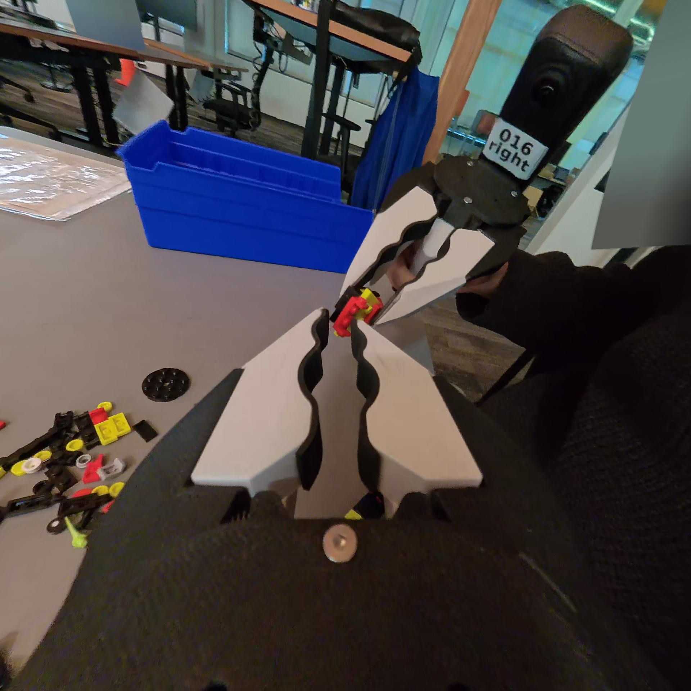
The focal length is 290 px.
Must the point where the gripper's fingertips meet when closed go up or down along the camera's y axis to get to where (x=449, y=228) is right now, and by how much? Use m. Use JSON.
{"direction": "up", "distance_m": 0.072}

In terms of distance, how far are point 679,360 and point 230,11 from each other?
7.78 meters

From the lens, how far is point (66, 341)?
0.23 metres

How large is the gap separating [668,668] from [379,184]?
1.89 meters

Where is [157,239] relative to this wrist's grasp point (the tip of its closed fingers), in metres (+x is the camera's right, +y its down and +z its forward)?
(-0.229, -0.115, 0.200)

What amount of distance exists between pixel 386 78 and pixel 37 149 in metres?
2.81

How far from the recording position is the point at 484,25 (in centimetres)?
190.2

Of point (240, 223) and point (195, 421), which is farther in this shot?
point (240, 223)

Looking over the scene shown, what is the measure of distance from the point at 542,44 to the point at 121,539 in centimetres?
25.0

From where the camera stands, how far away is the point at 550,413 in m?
0.22

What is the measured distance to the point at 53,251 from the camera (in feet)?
1.00

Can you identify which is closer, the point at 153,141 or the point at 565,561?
the point at 565,561

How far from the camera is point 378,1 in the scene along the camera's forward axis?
15.729 feet

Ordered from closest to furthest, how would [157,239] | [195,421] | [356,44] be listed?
[195,421] < [157,239] < [356,44]

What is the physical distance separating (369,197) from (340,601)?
194.7 centimetres

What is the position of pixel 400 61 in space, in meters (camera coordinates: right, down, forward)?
(0.232, -1.199, 1.225)

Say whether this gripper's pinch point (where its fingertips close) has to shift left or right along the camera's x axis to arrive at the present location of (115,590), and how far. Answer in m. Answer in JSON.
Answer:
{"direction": "left", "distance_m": 0.038}

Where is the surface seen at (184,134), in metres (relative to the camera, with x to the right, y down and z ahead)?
(-0.243, -0.320, 0.439)

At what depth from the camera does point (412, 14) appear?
4.58 m

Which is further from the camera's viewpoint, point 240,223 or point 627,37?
point 240,223

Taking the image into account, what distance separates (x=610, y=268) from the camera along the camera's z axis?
275mm

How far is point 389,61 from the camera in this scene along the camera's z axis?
4.275 feet

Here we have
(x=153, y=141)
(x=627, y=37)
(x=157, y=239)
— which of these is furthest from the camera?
(x=153, y=141)

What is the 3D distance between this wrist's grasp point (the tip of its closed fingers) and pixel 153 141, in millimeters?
419

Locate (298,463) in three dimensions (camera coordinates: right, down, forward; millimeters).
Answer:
(-11, 28, 68)

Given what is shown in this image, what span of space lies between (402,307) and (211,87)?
5.15 m

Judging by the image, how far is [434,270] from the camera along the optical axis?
174 mm
